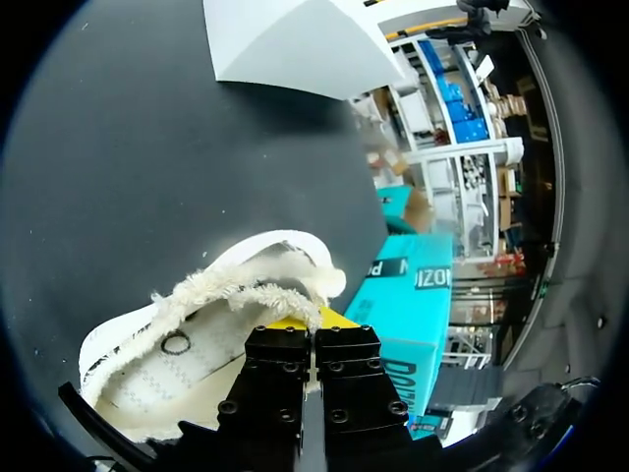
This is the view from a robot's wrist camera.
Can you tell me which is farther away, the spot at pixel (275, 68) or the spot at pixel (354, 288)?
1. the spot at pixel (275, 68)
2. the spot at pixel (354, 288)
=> 2
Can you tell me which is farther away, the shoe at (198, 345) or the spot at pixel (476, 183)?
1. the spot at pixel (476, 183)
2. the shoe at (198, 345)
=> 1
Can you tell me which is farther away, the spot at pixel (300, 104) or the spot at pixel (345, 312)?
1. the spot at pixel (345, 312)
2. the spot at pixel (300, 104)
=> 1
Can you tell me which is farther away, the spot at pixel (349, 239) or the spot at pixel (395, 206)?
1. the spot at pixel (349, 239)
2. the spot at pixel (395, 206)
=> 2
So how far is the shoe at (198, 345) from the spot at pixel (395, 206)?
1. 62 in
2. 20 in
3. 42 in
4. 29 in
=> 1
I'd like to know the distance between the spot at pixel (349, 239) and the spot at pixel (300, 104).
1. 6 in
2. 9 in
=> 2
